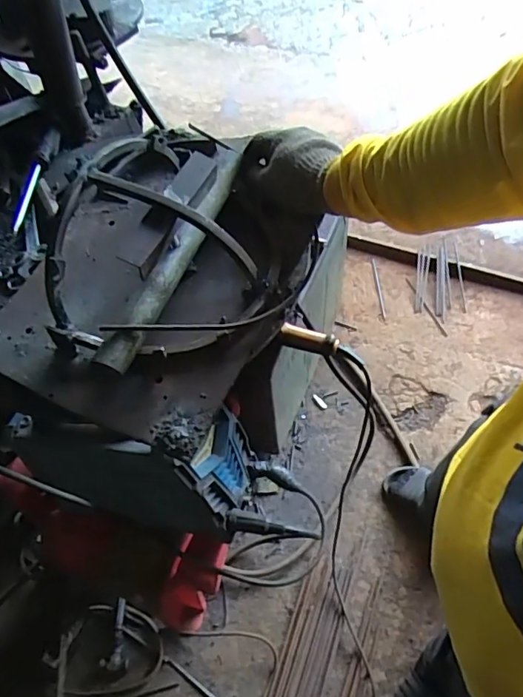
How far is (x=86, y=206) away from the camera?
0.63 metres

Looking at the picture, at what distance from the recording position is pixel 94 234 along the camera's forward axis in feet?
1.99

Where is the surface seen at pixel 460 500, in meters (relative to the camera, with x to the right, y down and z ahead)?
(0.119, 0.091, 0.314)

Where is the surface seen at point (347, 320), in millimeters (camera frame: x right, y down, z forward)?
(245, -79, 1501)

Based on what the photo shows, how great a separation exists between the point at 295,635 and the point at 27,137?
1053mm

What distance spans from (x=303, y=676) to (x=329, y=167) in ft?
3.34

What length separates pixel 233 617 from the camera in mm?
1131

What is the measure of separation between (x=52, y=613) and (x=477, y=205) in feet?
3.77

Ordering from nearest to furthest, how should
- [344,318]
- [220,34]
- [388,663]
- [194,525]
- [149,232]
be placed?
[149,232] → [194,525] → [388,663] → [344,318] → [220,34]

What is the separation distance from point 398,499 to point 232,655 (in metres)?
0.49

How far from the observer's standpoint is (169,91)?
7.333 ft

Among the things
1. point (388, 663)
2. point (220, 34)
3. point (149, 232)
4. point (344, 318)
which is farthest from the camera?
point (220, 34)

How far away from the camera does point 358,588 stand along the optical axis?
1.15 m

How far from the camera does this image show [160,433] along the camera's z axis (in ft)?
1.53

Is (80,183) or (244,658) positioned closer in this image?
(80,183)

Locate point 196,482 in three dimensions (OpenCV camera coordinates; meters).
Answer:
(-0.100, 0.206, 0.810)

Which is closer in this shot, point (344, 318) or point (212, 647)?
point (212, 647)

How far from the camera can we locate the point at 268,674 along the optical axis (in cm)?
107.9

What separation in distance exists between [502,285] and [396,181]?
1.22m

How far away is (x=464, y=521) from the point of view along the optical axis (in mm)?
303

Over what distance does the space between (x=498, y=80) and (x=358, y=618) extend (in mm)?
1076

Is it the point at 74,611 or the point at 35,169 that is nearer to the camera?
the point at 35,169

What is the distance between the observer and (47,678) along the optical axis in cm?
106.1
